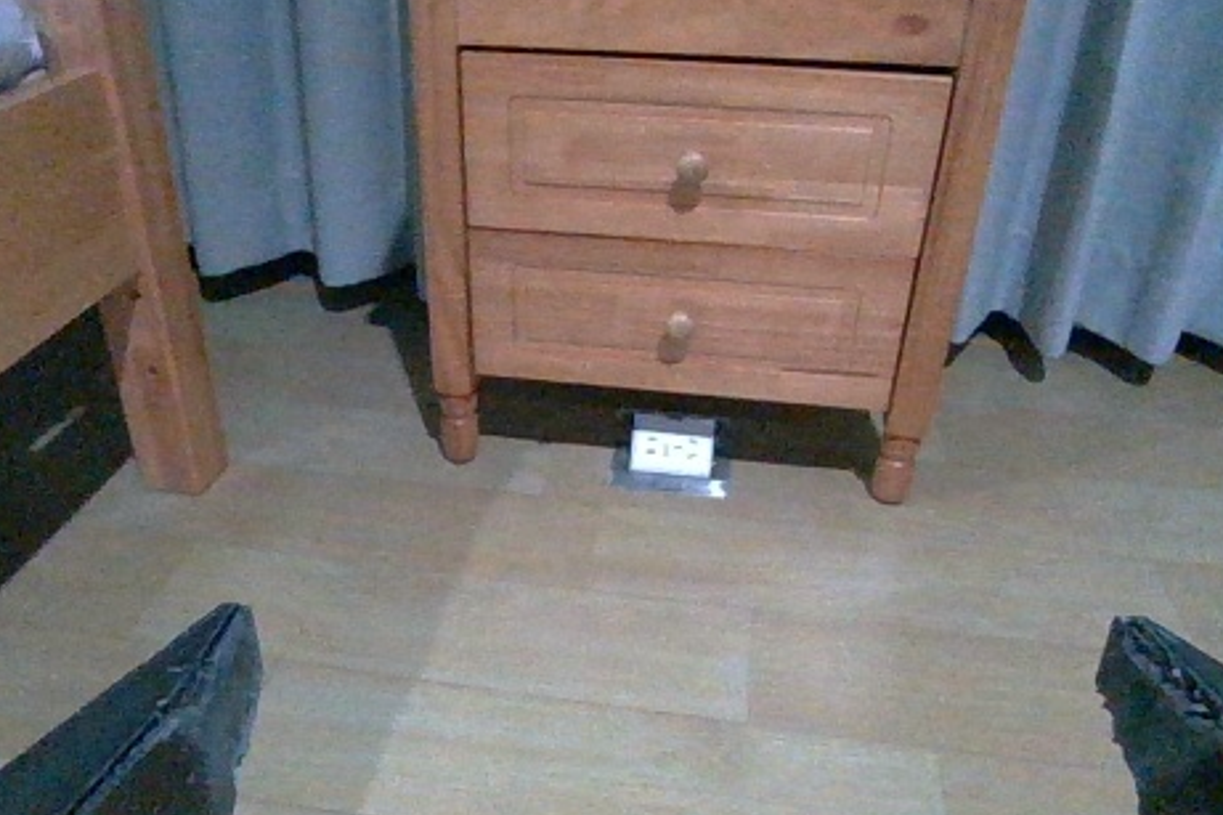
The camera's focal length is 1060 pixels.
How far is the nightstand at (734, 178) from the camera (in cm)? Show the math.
Physical size ≈ 44.4 cm
Edges: (421, 149), (978, 201)
Size in the image = √((978 - 421)² + (201 - 149)²) = 559 px
Depth = focal length · physical size / size in the image = 1060 · 44.4 / 559 = 84.2 cm
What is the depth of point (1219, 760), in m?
0.084
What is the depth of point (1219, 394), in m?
1.192
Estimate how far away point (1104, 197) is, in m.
1.119
